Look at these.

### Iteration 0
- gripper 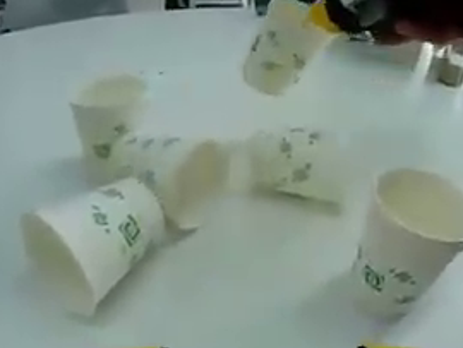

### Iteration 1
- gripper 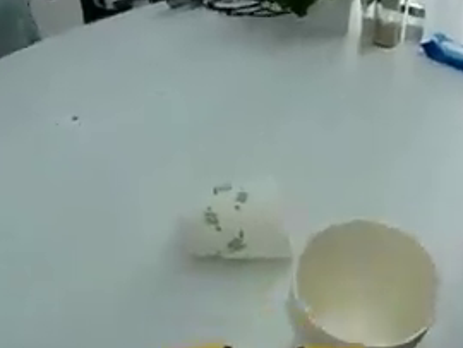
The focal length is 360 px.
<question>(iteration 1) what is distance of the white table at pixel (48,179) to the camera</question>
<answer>About 38.2 cm from the camera.</answer>
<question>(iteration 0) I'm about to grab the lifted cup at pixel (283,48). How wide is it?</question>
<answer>That'd be about 5.5 cm.</answer>
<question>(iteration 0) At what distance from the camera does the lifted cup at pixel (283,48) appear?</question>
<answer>Depth: 31.2 cm.</answer>
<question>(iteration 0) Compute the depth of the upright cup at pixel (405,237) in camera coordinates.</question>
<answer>Depth: 18.0 cm.</answer>
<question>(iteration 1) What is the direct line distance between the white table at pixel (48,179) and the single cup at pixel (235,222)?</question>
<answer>It comes to 26.7 cm.</answer>
